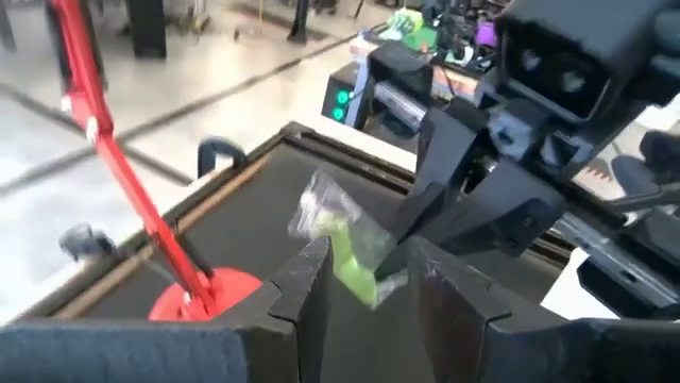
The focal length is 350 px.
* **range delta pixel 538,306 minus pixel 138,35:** -282 cm
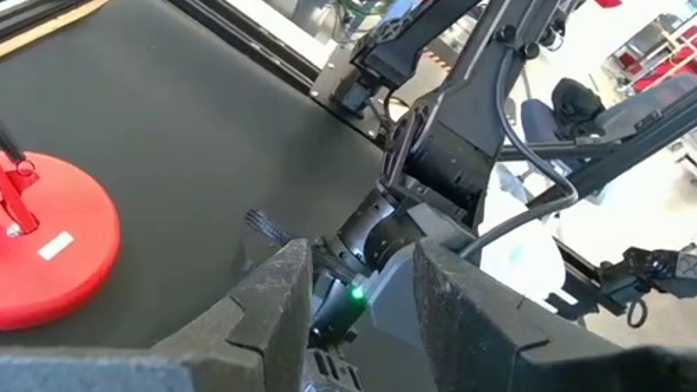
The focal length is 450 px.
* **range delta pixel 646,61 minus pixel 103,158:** 451 cm
